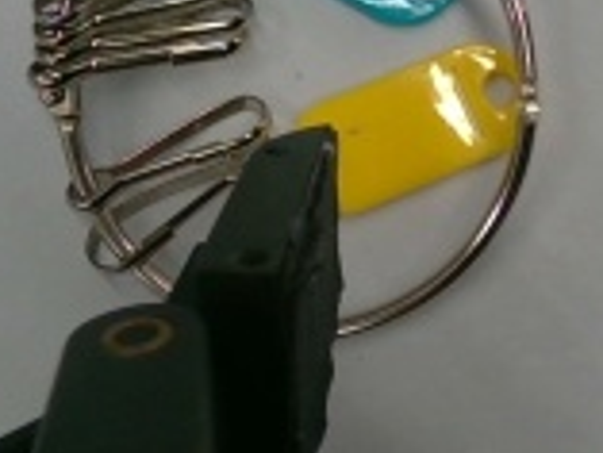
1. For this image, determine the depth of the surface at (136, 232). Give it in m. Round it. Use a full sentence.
The distance from the camera to the surface at (136, 232) is 0.16 metres.
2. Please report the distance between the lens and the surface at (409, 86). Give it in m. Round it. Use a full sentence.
The depth of the surface at (409, 86) is 0.15 metres.
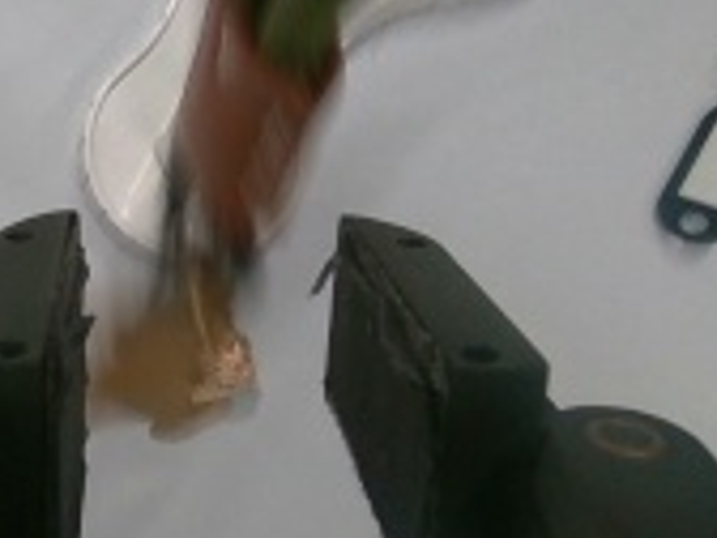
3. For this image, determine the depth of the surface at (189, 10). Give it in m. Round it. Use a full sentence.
The distance from the camera to the surface at (189, 10) is 0.25 metres.
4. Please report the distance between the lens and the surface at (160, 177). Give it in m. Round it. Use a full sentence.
The depth of the surface at (160, 177) is 0.23 metres.
